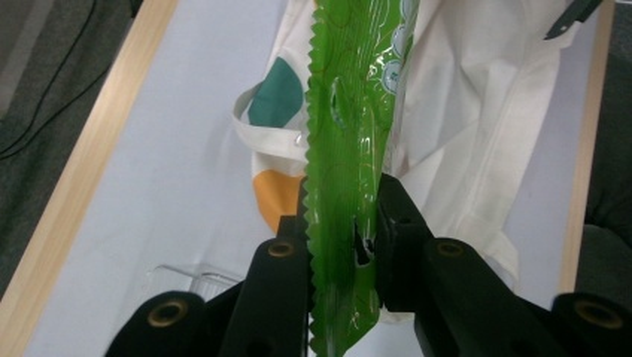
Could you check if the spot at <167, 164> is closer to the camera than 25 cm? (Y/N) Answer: N
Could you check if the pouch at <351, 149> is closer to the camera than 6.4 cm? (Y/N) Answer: N
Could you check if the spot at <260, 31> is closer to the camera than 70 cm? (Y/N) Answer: Y
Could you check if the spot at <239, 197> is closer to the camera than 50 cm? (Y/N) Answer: Y
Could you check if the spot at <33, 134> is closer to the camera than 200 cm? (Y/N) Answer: Y
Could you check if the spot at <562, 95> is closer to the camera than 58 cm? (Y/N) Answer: Y
